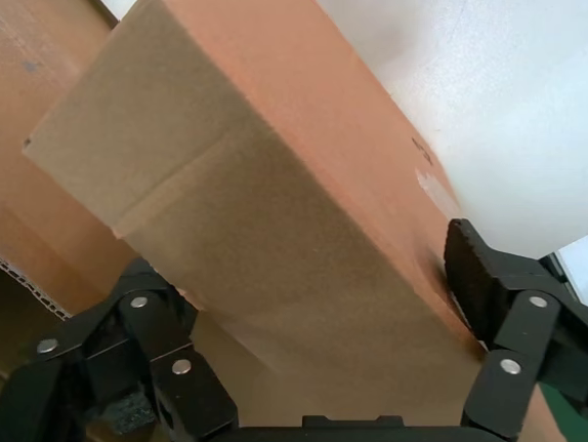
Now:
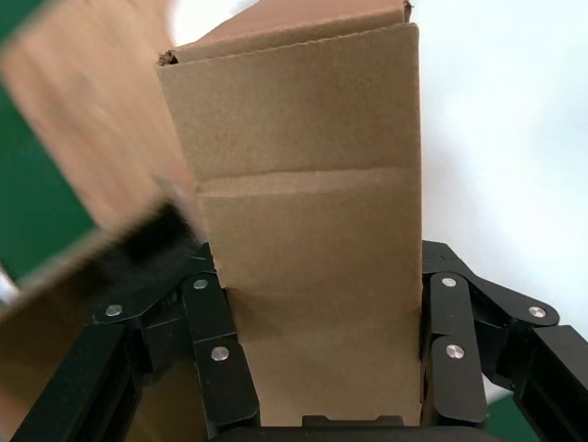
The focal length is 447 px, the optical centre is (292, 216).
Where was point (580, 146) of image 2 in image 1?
out of view
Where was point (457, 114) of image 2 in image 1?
out of view
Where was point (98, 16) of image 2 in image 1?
out of view
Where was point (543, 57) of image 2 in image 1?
out of view
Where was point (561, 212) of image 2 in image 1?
[556, 51]
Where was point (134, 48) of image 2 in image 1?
out of view
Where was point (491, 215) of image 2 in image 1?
[448, 63]
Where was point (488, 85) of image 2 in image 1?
out of view
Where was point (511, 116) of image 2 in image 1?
out of view
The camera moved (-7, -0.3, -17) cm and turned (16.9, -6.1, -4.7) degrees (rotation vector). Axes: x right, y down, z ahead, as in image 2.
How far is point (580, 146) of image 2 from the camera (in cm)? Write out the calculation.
Same point in image 1: out of view, so can't triangulate
Depth by eye: about 42.9 cm
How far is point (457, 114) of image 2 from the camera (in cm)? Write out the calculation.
Same point in image 1: out of view, so can't triangulate
Depth by eye: about 43.4 cm
